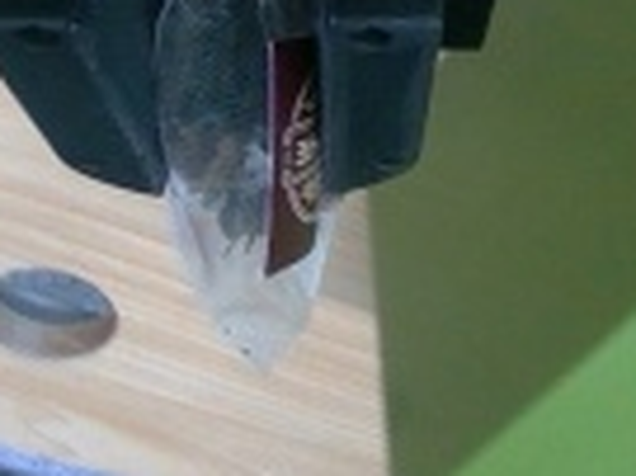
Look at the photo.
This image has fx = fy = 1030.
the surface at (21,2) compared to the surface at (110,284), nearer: the surface at (21,2)
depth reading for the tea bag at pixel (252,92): 9cm
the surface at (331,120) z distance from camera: 9cm
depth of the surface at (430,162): 28cm
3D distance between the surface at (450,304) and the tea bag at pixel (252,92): 16cm
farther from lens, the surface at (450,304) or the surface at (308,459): the surface at (308,459)
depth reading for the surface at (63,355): 39cm
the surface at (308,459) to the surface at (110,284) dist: 13cm
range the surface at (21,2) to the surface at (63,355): 33cm
